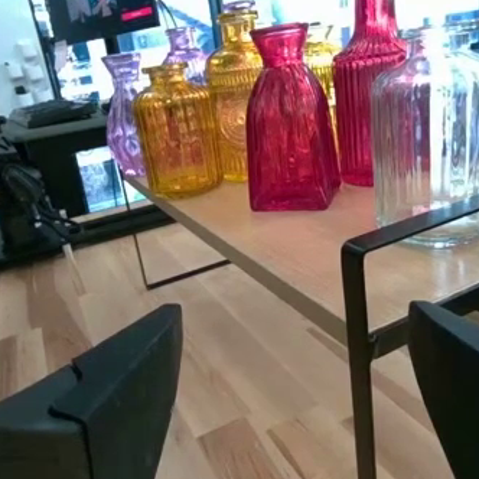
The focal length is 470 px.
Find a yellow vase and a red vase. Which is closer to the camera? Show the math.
Yellow vase: at (235, 62), depth ~ 35.4 cm
Red vase: at (293, 181), depth ~ 29.4 cm
Compare the depths: 29.4 < 35.4
Answer: red vase
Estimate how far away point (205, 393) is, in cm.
37.1
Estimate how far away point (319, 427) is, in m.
0.322
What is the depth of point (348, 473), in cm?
28.5
